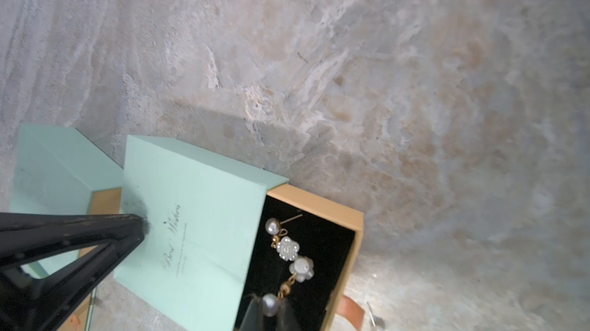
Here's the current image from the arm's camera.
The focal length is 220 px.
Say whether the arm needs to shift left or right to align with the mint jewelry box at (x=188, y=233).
Left.
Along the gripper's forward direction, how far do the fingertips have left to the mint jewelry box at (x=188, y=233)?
4 centimetres.
